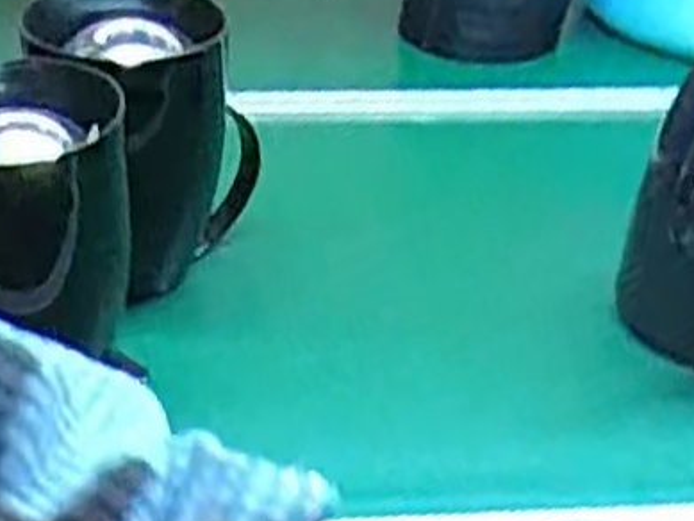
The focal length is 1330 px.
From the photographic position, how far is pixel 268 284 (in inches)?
39.92

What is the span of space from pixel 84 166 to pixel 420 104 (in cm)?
45.7

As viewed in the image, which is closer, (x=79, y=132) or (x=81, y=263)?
(x=79, y=132)

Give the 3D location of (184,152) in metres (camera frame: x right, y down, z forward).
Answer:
(-0.107, -0.071, 0.878)

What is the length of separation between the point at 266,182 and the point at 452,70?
40.6 centimetres

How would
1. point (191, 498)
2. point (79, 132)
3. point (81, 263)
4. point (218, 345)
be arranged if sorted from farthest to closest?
point (218, 345), point (81, 263), point (79, 132), point (191, 498)

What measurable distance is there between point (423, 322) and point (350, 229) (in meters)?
0.141

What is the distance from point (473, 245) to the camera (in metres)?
1.261

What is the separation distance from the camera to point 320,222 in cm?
108.0

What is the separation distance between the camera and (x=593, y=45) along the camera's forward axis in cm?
138.5

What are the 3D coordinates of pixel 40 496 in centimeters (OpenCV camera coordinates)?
(-7.0, 5.4, 30.1)

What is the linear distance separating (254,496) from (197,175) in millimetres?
613

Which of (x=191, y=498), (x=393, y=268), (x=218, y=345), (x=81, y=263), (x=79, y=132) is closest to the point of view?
(x=191, y=498)

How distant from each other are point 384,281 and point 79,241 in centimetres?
37.1

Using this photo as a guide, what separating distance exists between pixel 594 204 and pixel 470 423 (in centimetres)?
24.9

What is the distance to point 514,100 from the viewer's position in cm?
124.8

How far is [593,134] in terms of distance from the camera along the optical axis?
128.0 cm

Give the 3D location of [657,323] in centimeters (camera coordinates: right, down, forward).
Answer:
(20.4, 4.2, 88.3)

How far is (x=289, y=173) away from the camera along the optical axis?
40.61 inches

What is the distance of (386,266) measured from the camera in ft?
3.843

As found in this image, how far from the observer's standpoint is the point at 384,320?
1.159 meters

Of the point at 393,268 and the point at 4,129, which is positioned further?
the point at 393,268

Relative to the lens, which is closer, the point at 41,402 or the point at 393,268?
the point at 41,402
